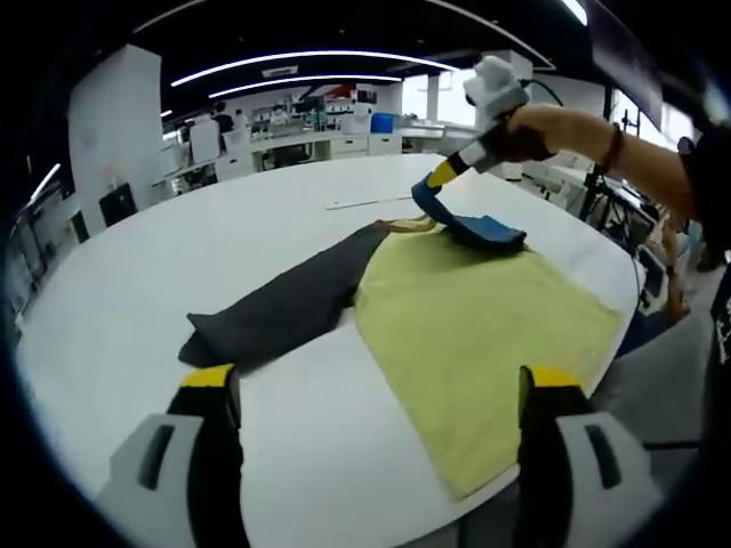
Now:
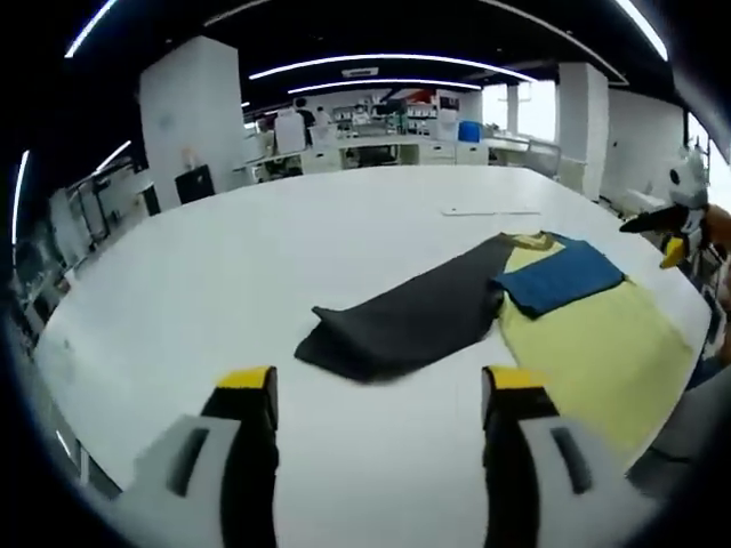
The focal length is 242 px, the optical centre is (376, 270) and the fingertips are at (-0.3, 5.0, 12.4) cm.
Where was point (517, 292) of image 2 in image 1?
[376, 278]
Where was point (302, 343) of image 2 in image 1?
[183, 347]
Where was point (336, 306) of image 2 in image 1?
[208, 310]
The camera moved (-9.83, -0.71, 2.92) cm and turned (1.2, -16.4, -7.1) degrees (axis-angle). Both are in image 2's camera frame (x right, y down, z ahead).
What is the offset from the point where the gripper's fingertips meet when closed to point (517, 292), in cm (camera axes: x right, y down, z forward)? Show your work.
In image 1: (376, 278)
Lens distortion: too large to triangulate
Depth by eye ≈ 28.1 cm
Right of the camera ≈ 18.7 cm
Down from the camera ≈ 3.0 cm
From the fingertips = (right, down, depth) − fingertips = (18.7, 3.0, 28.1) − (-0.3, 5.0, 12.4) = (19.0, -2.0, 15.7) cm
Between the fingers? no
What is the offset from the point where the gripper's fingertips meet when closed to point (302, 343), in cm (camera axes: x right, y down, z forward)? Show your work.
In image 1: (183, 347)
Lens distortion: too large to triangulate
Depth by eye ≈ 25.5 cm
Right of the camera ≈ -8.4 cm
Down from the camera ≈ 8.2 cm
From the fingertips = (right, down, depth) − fingertips = (-8.4, 8.2, 25.5) − (-0.3, 5.0, 12.4) = (-8.1, 3.2, 13.1) cm
Between the fingers? no
